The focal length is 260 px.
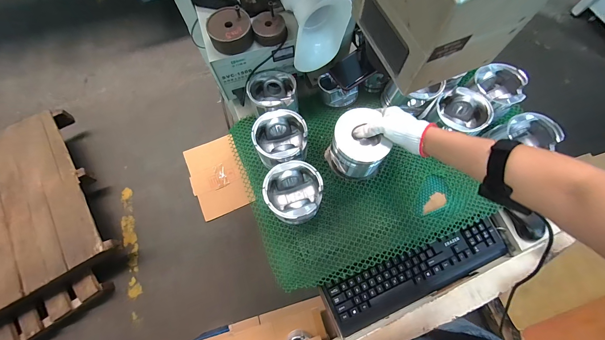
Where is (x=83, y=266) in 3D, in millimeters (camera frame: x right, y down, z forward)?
(-952, 420, 1117)

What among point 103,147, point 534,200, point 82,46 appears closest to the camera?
point 534,200

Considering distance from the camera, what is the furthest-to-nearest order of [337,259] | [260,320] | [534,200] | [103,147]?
[103,147] > [260,320] > [337,259] > [534,200]

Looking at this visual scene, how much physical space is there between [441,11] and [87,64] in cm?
219.4

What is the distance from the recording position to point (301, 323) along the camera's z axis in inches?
37.77

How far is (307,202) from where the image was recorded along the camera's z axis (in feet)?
1.62

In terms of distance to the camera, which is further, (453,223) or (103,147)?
(103,147)

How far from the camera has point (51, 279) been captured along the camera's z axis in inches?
40.59

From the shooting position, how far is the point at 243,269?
1282 millimetres

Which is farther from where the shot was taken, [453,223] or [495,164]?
[453,223]

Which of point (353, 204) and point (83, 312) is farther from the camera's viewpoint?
point (83, 312)

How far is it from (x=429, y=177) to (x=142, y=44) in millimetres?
2086

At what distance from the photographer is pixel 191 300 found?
1.24 m

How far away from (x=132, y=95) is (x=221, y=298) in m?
1.34

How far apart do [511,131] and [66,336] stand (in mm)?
1828

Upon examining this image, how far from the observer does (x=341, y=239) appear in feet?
1.76

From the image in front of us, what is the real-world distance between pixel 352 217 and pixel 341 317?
0.748 feet

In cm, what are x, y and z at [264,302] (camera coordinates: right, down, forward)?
(-18.2, 63.1, 122.1)

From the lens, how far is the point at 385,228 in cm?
54.1

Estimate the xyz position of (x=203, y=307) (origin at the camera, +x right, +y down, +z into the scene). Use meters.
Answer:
(-0.475, 0.664, 1.235)

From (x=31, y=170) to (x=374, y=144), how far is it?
1.57m

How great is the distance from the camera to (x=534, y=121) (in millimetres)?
560

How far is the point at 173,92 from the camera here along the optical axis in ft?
5.55
